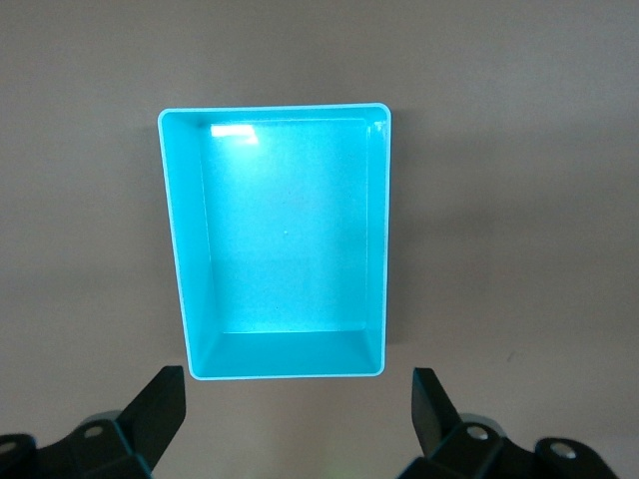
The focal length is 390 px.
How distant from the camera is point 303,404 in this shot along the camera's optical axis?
61.0 centimetres

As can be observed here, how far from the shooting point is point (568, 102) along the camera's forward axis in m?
0.497

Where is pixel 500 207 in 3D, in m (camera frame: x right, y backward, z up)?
(0.246, -0.532, 0.051)

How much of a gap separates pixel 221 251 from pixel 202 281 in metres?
0.052

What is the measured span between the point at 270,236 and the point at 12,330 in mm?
411

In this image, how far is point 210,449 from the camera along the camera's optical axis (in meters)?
0.629

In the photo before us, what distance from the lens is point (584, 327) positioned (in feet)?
1.916

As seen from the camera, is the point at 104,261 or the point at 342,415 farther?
the point at 342,415

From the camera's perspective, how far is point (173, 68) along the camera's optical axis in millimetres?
478

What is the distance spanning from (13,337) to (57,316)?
0.253 ft

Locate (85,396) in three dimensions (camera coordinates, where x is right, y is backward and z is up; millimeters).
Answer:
(-370, -599, -239)

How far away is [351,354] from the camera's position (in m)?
0.518

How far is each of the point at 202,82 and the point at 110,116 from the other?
0.127m

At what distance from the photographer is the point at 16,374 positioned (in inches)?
23.04

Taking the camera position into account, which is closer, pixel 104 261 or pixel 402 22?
pixel 402 22

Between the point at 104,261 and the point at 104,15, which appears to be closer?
the point at 104,15

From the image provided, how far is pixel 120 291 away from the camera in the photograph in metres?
0.554

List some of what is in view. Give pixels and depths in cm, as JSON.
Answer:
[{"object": "blue container", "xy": [284, 230], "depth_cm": 53.4}]
